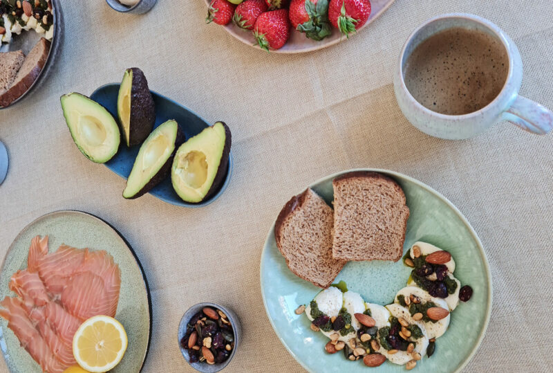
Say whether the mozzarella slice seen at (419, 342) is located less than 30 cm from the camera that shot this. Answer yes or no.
No.

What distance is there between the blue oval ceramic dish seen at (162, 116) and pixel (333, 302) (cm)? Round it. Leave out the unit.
27

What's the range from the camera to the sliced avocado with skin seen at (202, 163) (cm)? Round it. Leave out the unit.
72

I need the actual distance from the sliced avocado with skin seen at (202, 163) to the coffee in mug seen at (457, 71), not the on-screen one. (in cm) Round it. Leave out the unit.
26

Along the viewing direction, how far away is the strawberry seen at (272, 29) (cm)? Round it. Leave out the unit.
70

